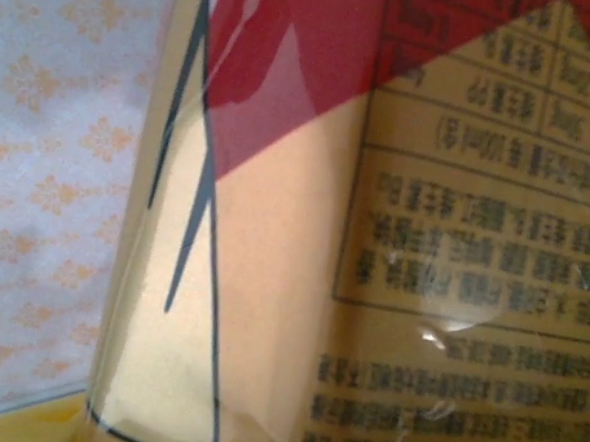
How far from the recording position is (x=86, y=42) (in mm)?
479

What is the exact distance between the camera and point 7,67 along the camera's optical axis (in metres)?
0.470

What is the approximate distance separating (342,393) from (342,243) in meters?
0.016

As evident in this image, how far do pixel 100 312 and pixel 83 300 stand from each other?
40 mm

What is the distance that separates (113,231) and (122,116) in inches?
6.84

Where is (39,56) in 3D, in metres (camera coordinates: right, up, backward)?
(-0.235, 0.152, -0.473)

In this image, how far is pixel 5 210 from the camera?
0.575 m

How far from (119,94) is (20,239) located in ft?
0.749

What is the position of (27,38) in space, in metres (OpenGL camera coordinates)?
(-0.238, 0.164, -0.458)

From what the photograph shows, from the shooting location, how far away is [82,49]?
0.482m

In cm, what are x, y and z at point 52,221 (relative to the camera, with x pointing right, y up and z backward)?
(-28.9, -0.1, -61.1)

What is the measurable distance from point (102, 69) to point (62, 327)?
42.4 centimetres

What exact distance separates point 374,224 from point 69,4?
485 millimetres

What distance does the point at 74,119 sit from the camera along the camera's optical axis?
529 millimetres

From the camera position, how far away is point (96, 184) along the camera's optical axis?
0.596 meters

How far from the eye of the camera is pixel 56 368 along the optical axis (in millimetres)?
817

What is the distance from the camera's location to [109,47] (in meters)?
0.490

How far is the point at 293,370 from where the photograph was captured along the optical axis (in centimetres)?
5.5
